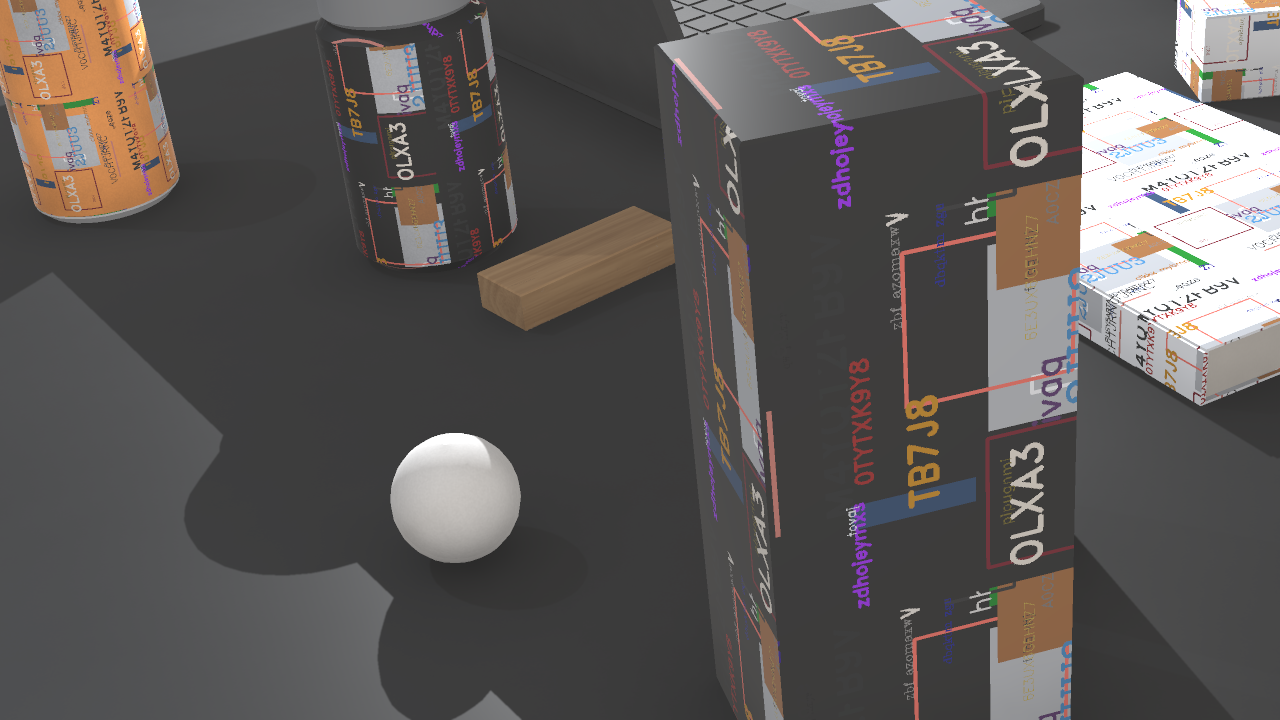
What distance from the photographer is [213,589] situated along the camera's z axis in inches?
22.57

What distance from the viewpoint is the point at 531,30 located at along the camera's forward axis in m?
0.906

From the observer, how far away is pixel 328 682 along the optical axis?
528 mm

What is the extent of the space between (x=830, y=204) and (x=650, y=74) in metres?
0.460

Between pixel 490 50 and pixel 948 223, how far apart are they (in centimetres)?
37.5

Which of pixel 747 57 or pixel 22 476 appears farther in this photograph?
pixel 22 476

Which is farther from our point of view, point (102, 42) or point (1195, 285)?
point (102, 42)

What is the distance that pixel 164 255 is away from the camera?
0.791 metres

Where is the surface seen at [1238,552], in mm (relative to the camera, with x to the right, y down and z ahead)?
(174, 56, 539)

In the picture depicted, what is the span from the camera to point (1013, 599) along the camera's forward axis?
1.447 feet

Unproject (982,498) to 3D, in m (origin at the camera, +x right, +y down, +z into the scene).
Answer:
(0.079, 0.032, 0.424)

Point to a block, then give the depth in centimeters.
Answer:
(577, 268), 70.6 centimeters

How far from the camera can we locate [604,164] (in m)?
0.829

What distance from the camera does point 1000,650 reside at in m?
0.447

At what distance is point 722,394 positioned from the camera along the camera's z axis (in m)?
0.429

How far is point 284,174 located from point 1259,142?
42.8 centimetres

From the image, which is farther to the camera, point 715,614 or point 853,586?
point 715,614

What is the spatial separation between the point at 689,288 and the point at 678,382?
21.8cm
